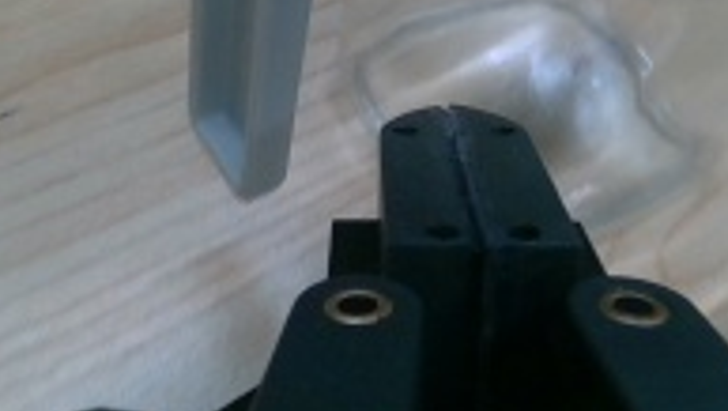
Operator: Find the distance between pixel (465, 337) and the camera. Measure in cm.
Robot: 8.5 cm
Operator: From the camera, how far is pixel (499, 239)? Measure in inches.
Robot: 3.2 in
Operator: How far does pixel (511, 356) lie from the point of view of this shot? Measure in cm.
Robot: 8.3 cm
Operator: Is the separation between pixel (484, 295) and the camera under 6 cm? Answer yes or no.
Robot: no
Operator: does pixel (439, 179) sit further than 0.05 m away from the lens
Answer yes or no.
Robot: yes
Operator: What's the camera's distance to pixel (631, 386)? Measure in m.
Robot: 0.064 m
